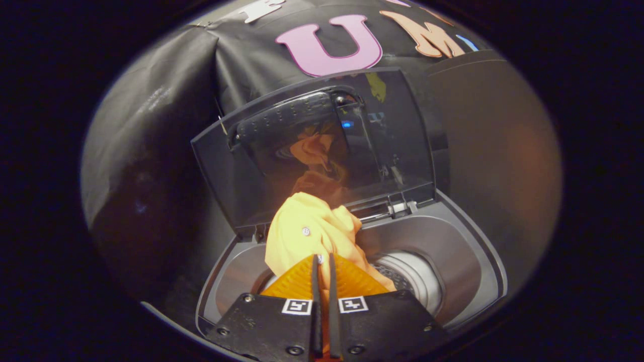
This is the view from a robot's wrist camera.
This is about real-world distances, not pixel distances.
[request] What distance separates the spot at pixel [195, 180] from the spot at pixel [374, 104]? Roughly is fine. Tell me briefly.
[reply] 17 in
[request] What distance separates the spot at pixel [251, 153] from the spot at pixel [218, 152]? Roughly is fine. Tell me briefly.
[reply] 3 in
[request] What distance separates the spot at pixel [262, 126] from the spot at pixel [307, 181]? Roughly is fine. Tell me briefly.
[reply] 4 in
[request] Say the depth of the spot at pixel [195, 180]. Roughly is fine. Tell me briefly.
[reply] About 12 in from the camera.
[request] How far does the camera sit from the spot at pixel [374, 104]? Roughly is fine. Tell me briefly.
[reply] Roughly 8 in.
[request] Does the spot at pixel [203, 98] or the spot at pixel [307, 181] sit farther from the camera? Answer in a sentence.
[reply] I'd go with the spot at pixel [203, 98].
